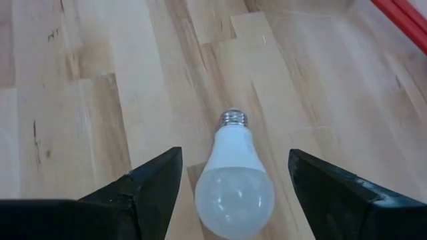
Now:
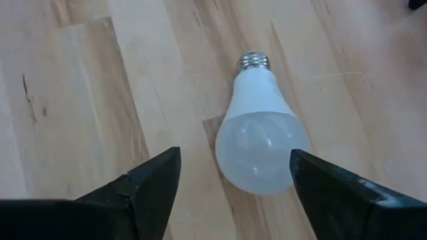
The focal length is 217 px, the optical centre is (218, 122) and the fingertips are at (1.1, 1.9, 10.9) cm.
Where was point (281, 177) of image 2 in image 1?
[251, 224]
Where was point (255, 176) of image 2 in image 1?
[228, 222]
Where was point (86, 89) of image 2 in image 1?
[87, 135]
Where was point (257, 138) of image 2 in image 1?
[231, 189]
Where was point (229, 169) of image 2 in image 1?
[207, 216]
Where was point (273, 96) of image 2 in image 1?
[247, 153]
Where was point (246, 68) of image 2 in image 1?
[226, 124]
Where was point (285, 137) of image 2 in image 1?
[254, 189]
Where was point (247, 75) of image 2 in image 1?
[227, 130]
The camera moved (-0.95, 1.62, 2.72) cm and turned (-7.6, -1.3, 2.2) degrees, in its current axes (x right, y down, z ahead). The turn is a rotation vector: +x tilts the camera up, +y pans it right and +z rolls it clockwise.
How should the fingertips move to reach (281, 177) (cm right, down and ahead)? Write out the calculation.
Same point in image 1: (251, 224)
Lens distortion: small
Without the rotation = (251, 224) rotated by (7.6, 1.3, -2.2) degrees = (257, 190)
Parallax in x = 257 - 281 = -24 px
Pixels from centre = 257 - 218 = 39 px
Depth = (focal length * move right - pixels from centre * move ahead) / parallax = (217 * (-0.95) - 39 * 2.72) / (-24) = (-206.15 - 106.08) / (-24) = -312.23 / (-24) = 13.0 cm
Right of the camera = (x - centre x) * depth / focal length = (281 - 218) * 13.0 / 217 = 3.8 cm
Down from the camera = (y - centre y) * depth / focal length = (177 - 122) * 13.0 / 217 = 3.3 cm
From the fingertips = (right, down, depth) - fingertips = (3.8, 3.3, 13.0) - (1.1, 1.9, 10.9) = (2.7, 1.4, 2.1) cm
Between the fingers? no
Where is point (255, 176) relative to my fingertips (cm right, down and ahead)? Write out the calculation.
Same point in image 1: (228, 222)
Lens distortion: small
Without the rotation = (228, 222) rotated by (7.6, 1.3, -2.2) degrees = (235, 189)
Parallax in x = 235 - 255 = -20 px
Pixels from centre = 235 - 218 = 17 px
Depth = (focal length * move right - pixels from centre * move ahead) / parallax = (217 * (-0.95) - 17 * 2.72) / (-20) = (-206.15 - 46.24) / (-20) = -252.39 / (-20) = 12.6 cm
Right of the camera = (x - centre x) * depth / focal length = (255 - 218) * 12.6 / 217 = 2.1 cm
Down from the camera = (y - centre y) * depth / focal length = (176 - 122) * 12.6 / 217 = 3.1 cm
From the fingertips = (right, down, depth) - fingertips = (2.1, 3.1, 12.6) - (1.1, 1.9, 10.9) = (1.0, 1.2, 1.7) cm
Between the fingers? maybe
